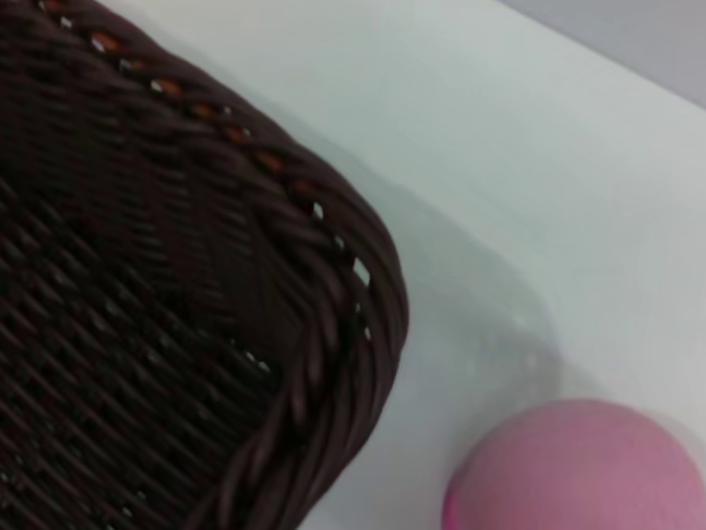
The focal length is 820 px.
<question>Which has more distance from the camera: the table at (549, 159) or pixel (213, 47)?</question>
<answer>pixel (213, 47)</answer>
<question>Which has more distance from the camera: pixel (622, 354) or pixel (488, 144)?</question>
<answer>pixel (488, 144)</answer>
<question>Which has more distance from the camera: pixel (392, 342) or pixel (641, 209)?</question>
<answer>pixel (641, 209)</answer>
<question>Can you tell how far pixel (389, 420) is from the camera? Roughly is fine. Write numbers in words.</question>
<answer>twenty-four centimetres</answer>
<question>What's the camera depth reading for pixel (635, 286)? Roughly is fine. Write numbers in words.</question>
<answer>twenty-five centimetres</answer>
